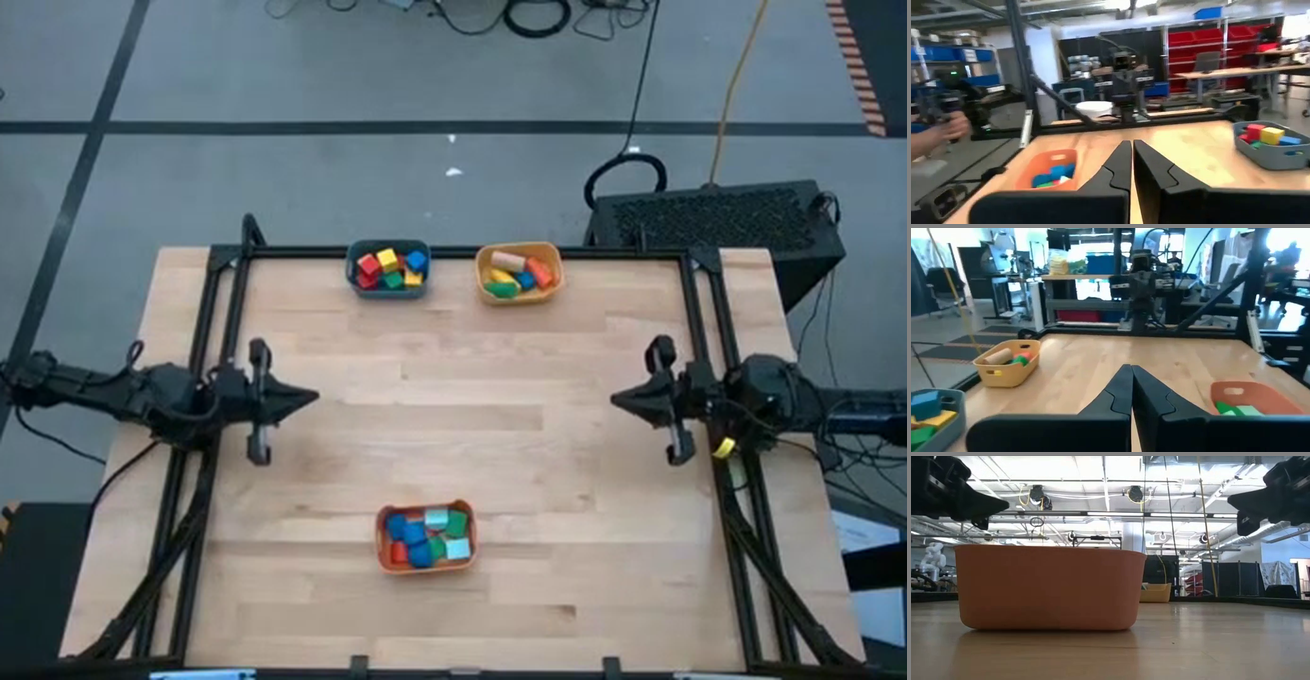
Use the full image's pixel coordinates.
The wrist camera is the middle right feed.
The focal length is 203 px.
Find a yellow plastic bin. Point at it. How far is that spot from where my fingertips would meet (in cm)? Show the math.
Where the fingertips would meet: at (1131, 377), depth ≈ 11.0 cm
Yellow plastic bin: at (1007, 370), depth ≈ 41.3 cm
Forward = object depth − fingertip depth = 41.3 − 11.0 = 30.3 cm
Right of the fingertips ≈ -22.5 cm
Down from the fingertips ≈ 4.0 cm
Total distance = √(forward² + right² + down²) = √(30.3² + (-22.5)² + 4.0²) = 38.0 cm
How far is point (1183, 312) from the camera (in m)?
1.075
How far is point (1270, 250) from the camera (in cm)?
60.3
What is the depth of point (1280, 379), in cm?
46.3
